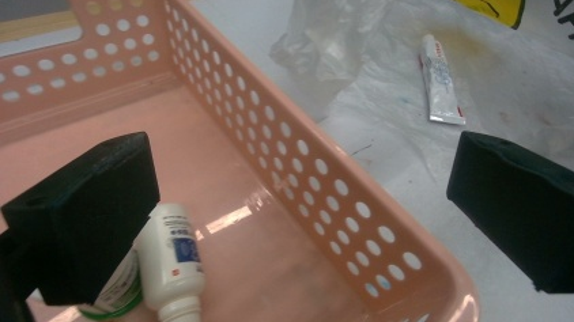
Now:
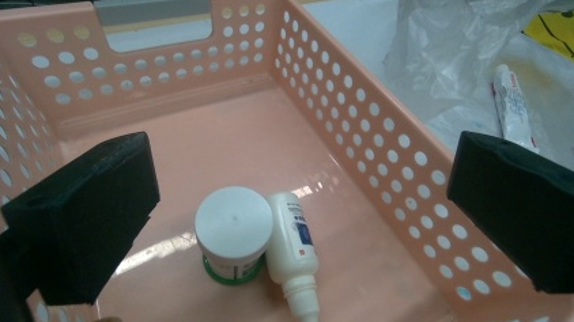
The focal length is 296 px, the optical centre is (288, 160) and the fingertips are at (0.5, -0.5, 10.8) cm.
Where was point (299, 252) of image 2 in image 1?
[172, 272]
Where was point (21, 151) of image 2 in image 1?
out of view
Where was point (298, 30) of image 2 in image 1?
[179, 20]
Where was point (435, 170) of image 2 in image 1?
[319, 160]
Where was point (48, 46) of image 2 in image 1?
out of view
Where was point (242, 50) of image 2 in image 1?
[130, 50]
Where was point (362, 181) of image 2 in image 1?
[267, 178]
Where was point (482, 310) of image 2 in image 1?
[389, 305]
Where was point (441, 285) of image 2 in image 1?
[353, 283]
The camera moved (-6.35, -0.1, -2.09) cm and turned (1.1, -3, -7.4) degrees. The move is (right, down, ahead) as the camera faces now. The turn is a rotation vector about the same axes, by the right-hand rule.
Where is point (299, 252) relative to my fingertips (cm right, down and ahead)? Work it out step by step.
Same point in image 1: (172, 272)
Lens distortion: small
With the camera's turn undone = (172, 272) rotated by (-1.1, 3, 7.4) degrees = (175, 261)
Disparity in x = 175 − 299 = -124 px
Pixels from centre = 175 − 288 = -113 px
Depth = (focal length × move right − pixels from centre × move ahead) ÷ disparity = (296 × (-6.35) − (-113) × (-2.09)) ÷ (-124) = (-1879.6 − 236.17) ÷ (-124) = -2115.77 ÷ (-124) = 17.1 cm
Right of the camera = (x − centre x) × depth ÷ focal length = (299 − 288) × 17.1 ÷ 296 = 0.6 cm
Down from the camera = (y − centre y) × depth ÷ focal length = (252 − 160) × 17.1 ÷ 296 = 5.3 cm
Offset = (right, down, depth) − fingertips = (0.6, 5.3, 17.1) − (0.5, -0.5, 10.8) = (0.1, 5.8, 6.3) cm
Between the fingers? no
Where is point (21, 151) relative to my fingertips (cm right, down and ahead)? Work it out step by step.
Same point in image 1: out of view, so can't triangulate
Depth ≈ 16.5 cm
Right of the camera ≈ -15.1 cm
Down from the camera ≈ -0.5 cm
Offset = (right, down, depth) − fingertips = (-15.1, -0.5, 16.5) − (0.5, -0.5, 10.8) = (-15.6, 0.0, 5.7) cm
Between the fingers? no
